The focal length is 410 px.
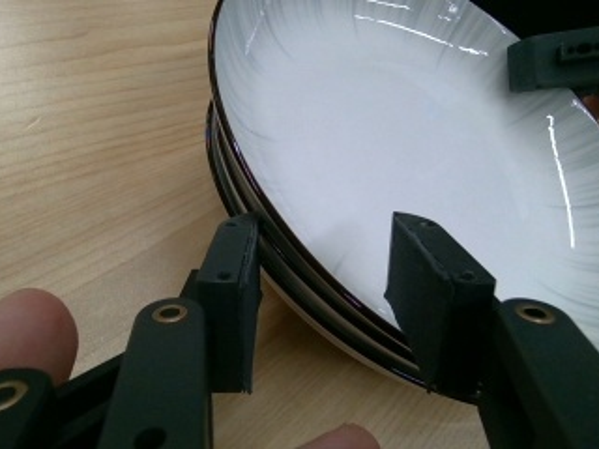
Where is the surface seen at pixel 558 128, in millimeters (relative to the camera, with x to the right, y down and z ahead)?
(127, -47, 201)

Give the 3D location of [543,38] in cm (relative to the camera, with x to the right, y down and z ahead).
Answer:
(11.1, -8.5, 18.6)

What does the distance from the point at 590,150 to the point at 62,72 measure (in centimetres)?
24.5

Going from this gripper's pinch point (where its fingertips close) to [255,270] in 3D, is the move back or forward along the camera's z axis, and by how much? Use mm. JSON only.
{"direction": "back", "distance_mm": 30}

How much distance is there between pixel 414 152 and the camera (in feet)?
0.586

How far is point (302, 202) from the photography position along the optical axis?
0.128m

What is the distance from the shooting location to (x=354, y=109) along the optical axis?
170mm

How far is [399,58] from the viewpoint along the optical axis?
0.630 feet

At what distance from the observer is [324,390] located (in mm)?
130

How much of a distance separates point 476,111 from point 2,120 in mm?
206

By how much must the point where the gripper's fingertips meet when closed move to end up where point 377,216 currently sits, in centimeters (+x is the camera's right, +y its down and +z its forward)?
(2.2, -1.1, 3.8)

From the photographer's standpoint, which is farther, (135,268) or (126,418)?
(135,268)

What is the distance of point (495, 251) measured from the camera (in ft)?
0.572

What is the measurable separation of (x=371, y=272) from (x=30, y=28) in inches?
7.32

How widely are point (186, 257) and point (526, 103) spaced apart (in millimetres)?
179

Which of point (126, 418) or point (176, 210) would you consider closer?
point (126, 418)

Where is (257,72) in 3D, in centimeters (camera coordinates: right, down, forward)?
(-1.5, -5.5, 14.5)

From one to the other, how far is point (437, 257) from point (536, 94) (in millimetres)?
168

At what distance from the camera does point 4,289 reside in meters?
0.114

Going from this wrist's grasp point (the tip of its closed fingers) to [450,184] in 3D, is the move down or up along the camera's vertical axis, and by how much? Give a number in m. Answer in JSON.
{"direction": "up", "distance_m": 0.025}

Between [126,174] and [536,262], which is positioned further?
[536,262]

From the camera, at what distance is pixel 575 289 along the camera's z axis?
0.165m

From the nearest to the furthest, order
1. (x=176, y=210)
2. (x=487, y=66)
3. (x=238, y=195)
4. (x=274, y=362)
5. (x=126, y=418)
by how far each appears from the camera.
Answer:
(x=126, y=418), (x=238, y=195), (x=274, y=362), (x=176, y=210), (x=487, y=66)

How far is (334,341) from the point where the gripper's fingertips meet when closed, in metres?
0.028

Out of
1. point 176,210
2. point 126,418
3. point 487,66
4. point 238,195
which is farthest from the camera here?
point 487,66

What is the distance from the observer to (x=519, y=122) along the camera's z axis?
0.669 ft

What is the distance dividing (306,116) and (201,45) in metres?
0.103
